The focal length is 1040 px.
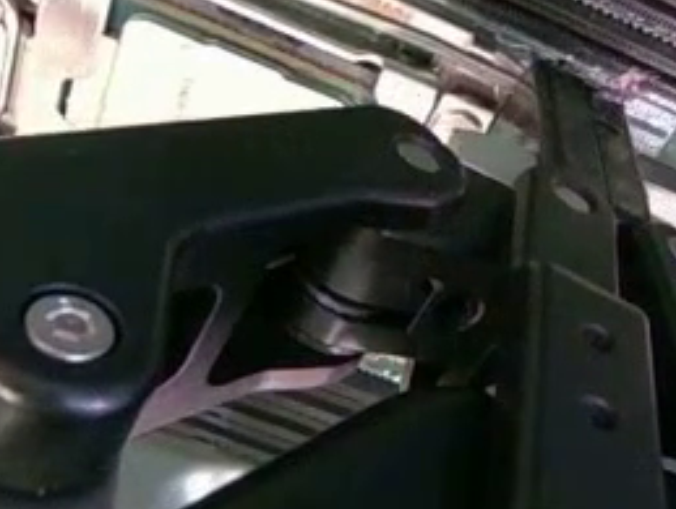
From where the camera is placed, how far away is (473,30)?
0.504ft

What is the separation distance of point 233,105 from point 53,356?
0.321 feet

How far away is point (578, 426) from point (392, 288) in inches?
1.32

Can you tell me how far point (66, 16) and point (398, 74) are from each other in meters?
0.05

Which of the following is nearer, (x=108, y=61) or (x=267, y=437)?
(x=108, y=61)

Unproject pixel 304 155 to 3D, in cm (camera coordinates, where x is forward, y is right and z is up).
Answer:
(10.4, -0.3, 1.0)

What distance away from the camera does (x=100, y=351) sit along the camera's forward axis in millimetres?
74

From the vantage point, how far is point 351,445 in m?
0.08

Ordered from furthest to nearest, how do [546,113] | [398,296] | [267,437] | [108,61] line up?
[267,437] > [108,61] > [546,113] > [398,296]

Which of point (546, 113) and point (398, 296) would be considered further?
point (546, 113)

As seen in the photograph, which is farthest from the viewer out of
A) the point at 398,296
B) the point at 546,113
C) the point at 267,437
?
the point at 267,437

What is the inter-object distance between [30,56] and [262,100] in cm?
3.7

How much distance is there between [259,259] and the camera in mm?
100

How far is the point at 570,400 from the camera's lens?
0.264 ft

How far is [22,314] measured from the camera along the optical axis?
7.5cm

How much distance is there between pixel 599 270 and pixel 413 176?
2.2 cm

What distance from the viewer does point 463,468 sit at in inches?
3.18

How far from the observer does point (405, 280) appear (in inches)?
4.23

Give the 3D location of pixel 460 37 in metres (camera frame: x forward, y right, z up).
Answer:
(0.154, 0.019, 0.033)

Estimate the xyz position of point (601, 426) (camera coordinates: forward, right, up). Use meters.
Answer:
(0.082, 0.021, -0.014)

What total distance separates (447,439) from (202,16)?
0.10 metres

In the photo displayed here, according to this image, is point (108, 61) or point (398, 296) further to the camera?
point (108, 61)

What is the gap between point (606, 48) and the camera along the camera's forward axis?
14.9 cm
